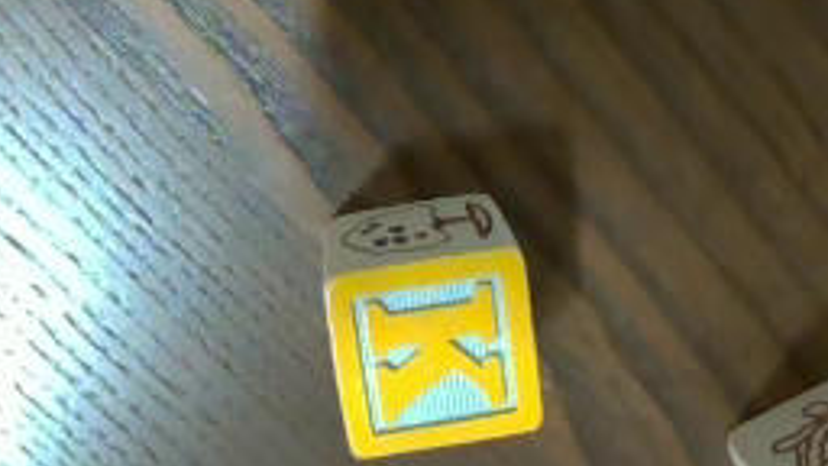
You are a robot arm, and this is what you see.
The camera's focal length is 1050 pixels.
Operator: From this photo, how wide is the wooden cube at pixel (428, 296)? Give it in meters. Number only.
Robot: 0.029
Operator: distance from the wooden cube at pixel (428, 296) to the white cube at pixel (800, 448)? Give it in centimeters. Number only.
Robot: 7.9
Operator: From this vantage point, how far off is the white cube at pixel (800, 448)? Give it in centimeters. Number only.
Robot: 18.3
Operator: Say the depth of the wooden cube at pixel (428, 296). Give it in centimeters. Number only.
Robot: 15.4
